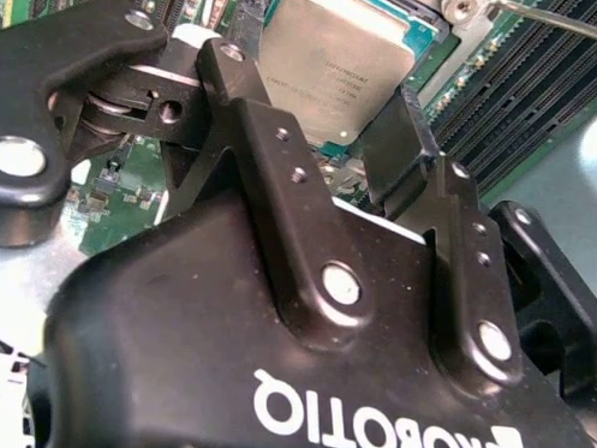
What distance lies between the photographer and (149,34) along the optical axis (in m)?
0.090

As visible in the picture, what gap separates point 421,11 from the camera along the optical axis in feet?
0.431

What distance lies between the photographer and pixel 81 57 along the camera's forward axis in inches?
2.93

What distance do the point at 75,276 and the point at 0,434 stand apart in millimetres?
216

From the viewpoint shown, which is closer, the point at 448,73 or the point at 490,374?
the point at 490,374

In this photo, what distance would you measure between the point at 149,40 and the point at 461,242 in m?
0.069

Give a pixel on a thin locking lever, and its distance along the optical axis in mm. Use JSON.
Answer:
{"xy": [589, 30], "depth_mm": 104}

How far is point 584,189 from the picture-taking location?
16.1 cm

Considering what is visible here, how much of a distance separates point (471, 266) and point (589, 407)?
0.030 m

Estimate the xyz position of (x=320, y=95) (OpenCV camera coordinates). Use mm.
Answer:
(6, -39, 144)

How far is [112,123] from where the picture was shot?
95 mm

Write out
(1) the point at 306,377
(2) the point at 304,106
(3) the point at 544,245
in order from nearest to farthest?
1. (1) the point at 306,377
2. (3) the point at 544,245
3. (2) the point at 304,106

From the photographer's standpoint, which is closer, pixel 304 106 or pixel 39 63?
pixel 39 63

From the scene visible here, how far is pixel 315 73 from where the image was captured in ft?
0.455

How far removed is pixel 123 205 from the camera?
188 mm

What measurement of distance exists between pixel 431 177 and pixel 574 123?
0.088 m

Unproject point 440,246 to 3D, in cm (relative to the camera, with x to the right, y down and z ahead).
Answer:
(2.6, 0.4, 8.8)

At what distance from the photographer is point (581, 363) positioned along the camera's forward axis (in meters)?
0.088
